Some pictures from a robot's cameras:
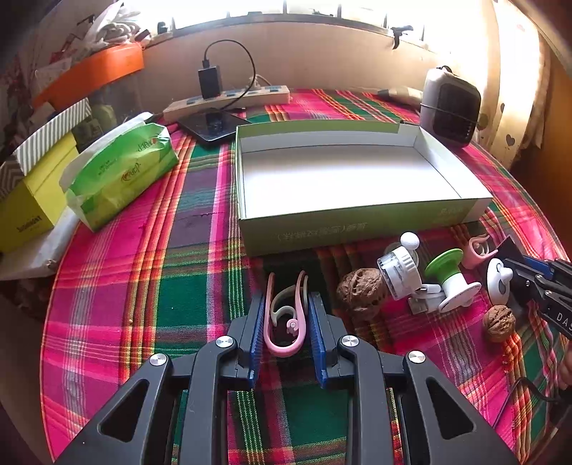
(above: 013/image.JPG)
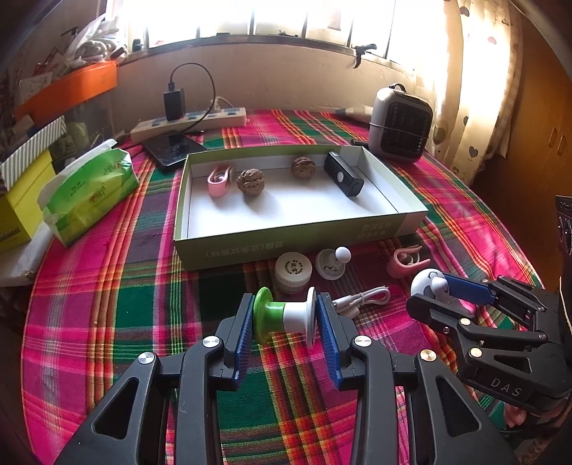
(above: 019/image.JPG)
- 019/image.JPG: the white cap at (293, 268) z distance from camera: 16 centimeters.
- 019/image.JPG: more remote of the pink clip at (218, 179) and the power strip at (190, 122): The power strip.
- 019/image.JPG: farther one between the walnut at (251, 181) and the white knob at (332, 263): The walnut.
